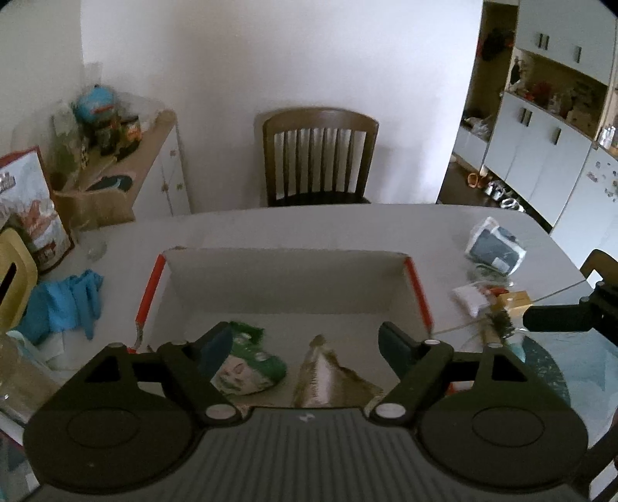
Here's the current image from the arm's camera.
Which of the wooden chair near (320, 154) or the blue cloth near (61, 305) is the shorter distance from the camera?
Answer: Pretty sure it's the blue cloth.
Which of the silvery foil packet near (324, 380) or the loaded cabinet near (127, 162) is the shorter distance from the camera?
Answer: Pretty sure it's the silvery foil packet.
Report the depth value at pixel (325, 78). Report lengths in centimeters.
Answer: It's 93.6 cm away.
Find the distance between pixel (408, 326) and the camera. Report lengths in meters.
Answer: 0.291 m from the camera.
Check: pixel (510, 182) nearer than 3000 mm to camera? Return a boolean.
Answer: True
